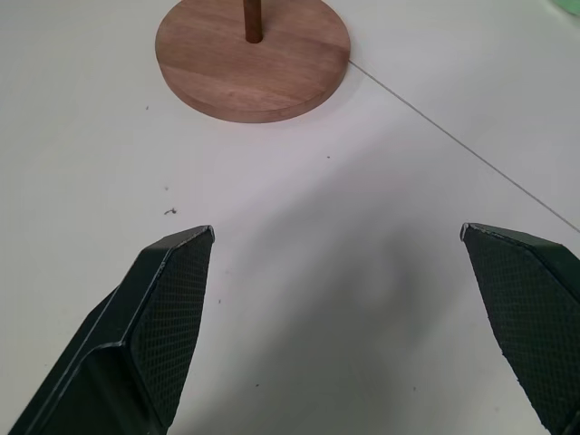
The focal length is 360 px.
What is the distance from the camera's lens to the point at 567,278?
6.7cm

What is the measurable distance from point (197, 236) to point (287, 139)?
140 mm

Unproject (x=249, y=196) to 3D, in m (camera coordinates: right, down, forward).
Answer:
(-0.020, -0.012, 0.198)

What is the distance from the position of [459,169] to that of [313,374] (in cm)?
14.7

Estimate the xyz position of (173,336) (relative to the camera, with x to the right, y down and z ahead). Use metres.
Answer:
(-0.023, 0.024, 0.073)

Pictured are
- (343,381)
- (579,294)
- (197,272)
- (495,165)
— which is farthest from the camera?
(495,165)

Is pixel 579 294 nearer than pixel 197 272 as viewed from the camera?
Yes

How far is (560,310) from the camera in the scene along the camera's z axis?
0.217 feet

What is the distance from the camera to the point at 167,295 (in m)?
0.071

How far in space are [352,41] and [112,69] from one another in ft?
0.549

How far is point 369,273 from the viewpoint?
0.592ft

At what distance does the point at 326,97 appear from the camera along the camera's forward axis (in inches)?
9.09

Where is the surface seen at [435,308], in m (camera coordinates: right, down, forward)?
(0.072, 0.044, 0.171)

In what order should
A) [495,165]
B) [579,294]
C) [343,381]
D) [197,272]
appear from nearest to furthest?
[579,294] < [197,272] < [343,381] < [495,165]

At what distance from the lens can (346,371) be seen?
158 millimetres

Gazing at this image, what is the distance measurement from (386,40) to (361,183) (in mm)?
127

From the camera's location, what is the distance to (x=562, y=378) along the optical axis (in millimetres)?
66

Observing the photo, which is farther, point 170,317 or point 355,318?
point 355,318

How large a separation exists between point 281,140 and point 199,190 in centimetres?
5.8

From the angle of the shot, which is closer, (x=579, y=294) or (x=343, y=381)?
(x=579, y=294)

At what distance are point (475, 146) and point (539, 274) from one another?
0.575 feet

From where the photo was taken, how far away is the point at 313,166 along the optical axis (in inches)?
8.26

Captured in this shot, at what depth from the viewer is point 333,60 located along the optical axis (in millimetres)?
238
